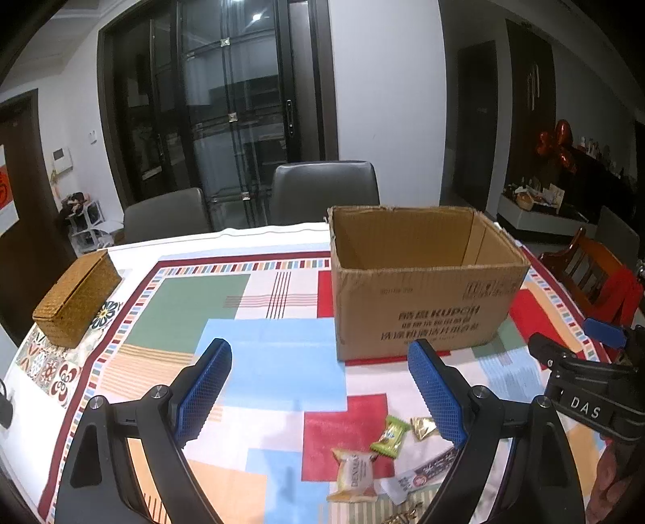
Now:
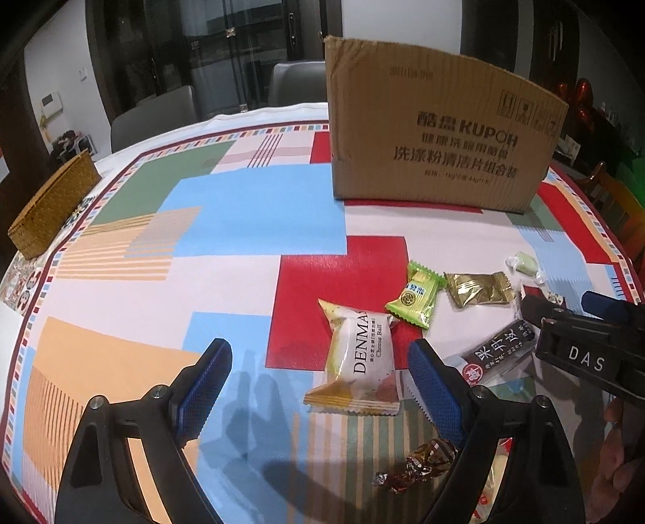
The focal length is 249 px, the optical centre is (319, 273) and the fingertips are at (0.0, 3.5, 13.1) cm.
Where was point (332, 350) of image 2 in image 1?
[340, 474]
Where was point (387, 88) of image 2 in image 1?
[377, 303]
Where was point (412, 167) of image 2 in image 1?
[394, 341]
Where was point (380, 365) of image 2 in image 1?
[365, 481]
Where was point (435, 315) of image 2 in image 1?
[402, 446]
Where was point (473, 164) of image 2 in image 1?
[441, 331]
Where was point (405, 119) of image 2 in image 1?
[390, 317]
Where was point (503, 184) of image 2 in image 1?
[468, 333]
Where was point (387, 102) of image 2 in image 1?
[377, 311]
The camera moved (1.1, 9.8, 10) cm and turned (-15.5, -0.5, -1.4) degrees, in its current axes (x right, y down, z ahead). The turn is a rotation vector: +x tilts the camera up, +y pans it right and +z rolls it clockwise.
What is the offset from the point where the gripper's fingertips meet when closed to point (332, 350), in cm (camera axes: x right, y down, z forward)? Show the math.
Same point in image 1: (340, 474)
Lens distortion: too large to triangulate
Depth ≈ 11.8 cm
Right of the camera = (x − centre x) × depth ÷ focal length = (332 − 319) × 11.8 ÷ 249 = 0.6 cm
Down from the camera = (y − centre y) × depth ÷ focal length = (350 − 273) × 11.8 ÷ 249 = 3.6 cm
Offset = (right, down, depth) − fingertips = (0.6, 3.6, 11.8) − (0.0, 3.5, 13.1) = (0.6, 0.1, -1.3) cm
Between the fingers? yes
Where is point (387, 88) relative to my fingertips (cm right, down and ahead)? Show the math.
Same point in image 1: (377, 303)
Lens distortion: too large to triangulate
Depth ≈ 13.6 cm
Right of the camera ≈ 4.8 cm
Down from the camera ≈ -13.3 cm
Offset = (right, down, depth) − fingertips = (4.8, -13.3, 13.6) − (0.0, 3.5, 13.1) = (4.8, -16.8, 0.5) cm
Between the fingers? no
